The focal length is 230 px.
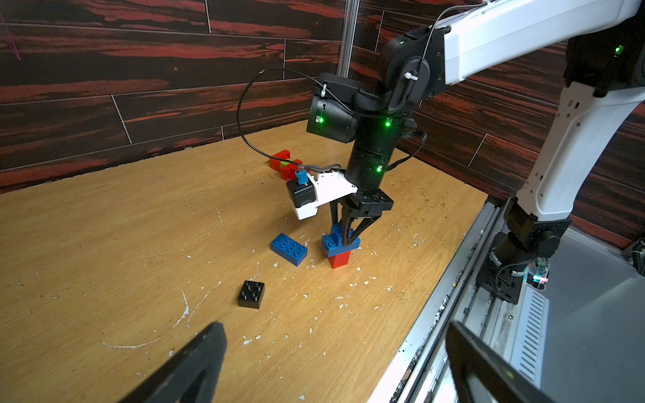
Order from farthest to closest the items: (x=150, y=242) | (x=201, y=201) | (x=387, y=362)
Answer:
(x=201, y=201) > (x=150, y=242) > (x=387, y=362)

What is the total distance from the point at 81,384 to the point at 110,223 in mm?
256

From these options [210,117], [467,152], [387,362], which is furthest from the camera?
[467,152]

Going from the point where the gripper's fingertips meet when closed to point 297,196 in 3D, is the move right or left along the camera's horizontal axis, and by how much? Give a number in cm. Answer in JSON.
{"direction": "left", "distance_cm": 4.3}

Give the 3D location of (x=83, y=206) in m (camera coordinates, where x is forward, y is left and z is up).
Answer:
(0.433, 0.473, -0.006)

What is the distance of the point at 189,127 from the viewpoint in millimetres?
612

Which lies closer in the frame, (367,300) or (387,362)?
(387,362)

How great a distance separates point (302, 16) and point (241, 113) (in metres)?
0.327

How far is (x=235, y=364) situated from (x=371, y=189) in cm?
28.4

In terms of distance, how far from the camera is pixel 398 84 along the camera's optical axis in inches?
9.95

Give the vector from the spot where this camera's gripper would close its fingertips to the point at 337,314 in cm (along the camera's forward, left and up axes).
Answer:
(26.4, -1.2, -11.6)

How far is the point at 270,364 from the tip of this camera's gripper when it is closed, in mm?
263

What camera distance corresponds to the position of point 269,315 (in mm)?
342

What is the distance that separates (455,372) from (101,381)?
1.251 feet

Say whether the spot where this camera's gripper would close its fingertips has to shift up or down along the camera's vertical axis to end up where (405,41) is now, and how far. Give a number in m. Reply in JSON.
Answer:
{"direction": "up", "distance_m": 0.217}

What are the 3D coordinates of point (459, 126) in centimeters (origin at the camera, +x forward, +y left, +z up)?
(70.3, -40.4, 22.3)

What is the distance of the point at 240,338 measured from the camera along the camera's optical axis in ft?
1.032

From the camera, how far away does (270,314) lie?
344mm

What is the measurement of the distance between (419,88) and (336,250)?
0.251m

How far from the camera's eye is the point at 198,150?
0.632 m

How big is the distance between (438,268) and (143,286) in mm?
518

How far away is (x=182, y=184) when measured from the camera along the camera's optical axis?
1.708 ft

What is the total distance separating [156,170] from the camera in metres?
0.546

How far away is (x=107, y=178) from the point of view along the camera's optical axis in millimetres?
500

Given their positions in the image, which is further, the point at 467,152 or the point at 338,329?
the point at 467,152

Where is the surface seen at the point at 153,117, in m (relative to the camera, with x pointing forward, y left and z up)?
(0.541, 0.424, 0.193)

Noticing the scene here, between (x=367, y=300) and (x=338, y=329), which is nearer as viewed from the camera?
(x=338, y=329)
